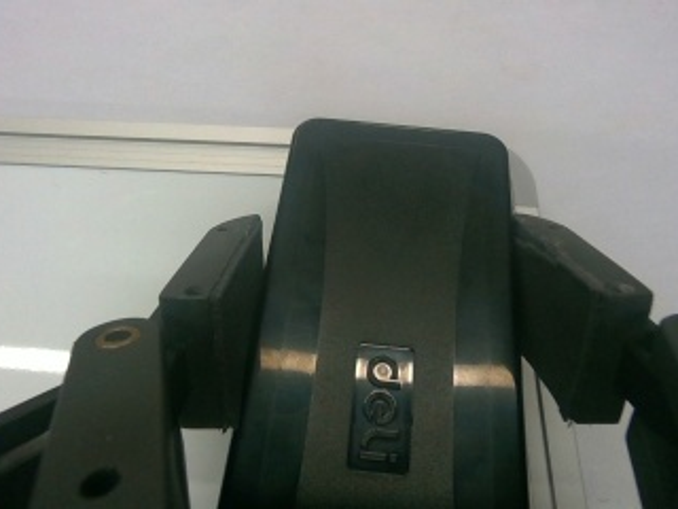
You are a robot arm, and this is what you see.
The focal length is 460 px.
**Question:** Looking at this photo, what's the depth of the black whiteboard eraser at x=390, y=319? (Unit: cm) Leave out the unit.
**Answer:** 7.8

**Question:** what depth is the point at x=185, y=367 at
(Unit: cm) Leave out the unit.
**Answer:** 7.1

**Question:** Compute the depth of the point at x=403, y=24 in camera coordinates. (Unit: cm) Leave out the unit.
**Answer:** 18.8

